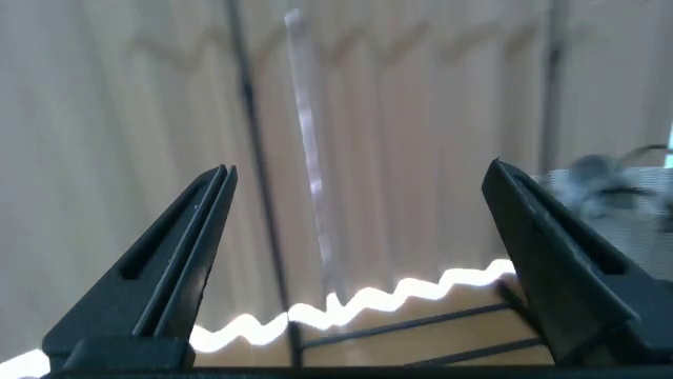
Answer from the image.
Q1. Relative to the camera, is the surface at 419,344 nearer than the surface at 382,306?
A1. yes

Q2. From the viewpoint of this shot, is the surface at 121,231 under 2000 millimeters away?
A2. yes

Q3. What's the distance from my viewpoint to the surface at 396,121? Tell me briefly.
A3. Close to 1074 millimeters.

